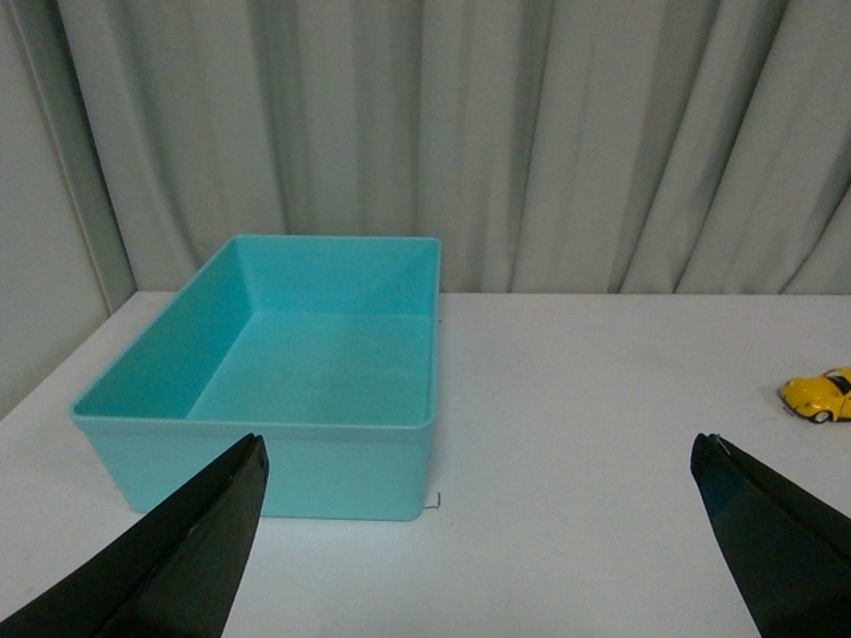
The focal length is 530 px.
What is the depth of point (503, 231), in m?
0.61
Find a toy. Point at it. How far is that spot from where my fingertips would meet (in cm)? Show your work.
Where the fingertips would meet: at (471, 438), depth ≈ 10.2 cm
Toy: at (819, 395), depth ≈ 47.4 cm
Forward = object depth − fingertip depth = 47.4 − 10.2 = 37.2 cm
Right of the fingertips ≈ 34.7 cm
Down from the fingertips ≈ 4.1 cm
Distance = √(forward² + right² + down²) = √(37.2² + 34.7² + 4.1²) = 51.0 cm
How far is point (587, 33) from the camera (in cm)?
48.6
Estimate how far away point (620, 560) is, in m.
0.37
